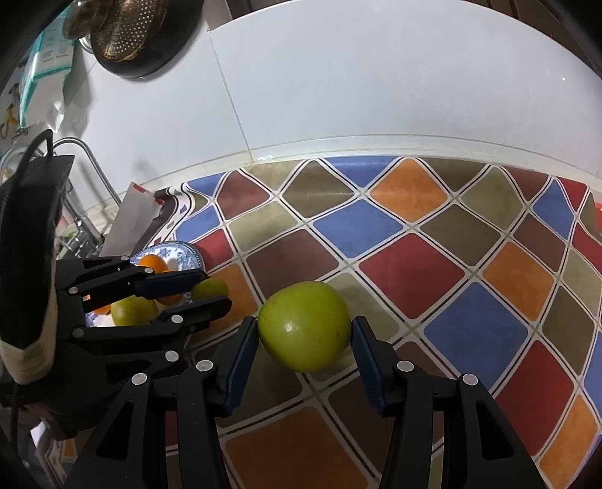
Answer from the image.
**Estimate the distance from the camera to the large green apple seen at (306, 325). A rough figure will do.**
10 centimetres

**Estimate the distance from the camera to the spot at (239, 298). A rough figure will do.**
20 centimetres

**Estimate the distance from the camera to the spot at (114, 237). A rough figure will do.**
28 centimetres

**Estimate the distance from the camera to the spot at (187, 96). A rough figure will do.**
23 centimetres

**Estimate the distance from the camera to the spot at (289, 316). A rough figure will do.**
11 centimetres

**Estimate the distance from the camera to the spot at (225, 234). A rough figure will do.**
27 centimetres

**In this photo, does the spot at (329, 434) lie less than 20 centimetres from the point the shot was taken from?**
yes

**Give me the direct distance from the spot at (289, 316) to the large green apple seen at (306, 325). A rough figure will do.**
1 centimetre

